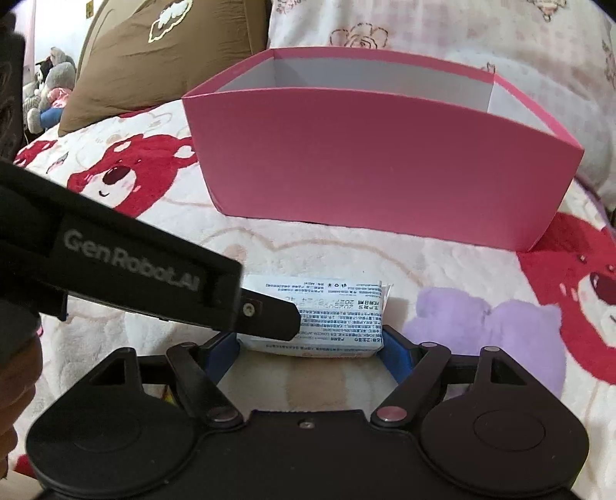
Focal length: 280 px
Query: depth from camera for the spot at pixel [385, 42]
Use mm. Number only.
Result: 313
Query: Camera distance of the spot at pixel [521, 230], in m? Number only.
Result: 0.172
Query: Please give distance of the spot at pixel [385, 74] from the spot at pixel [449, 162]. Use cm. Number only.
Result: 19.8
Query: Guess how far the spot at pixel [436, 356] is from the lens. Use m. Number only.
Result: 0.083
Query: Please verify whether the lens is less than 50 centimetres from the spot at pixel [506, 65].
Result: yes
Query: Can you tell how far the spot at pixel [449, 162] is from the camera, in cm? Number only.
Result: 15.1
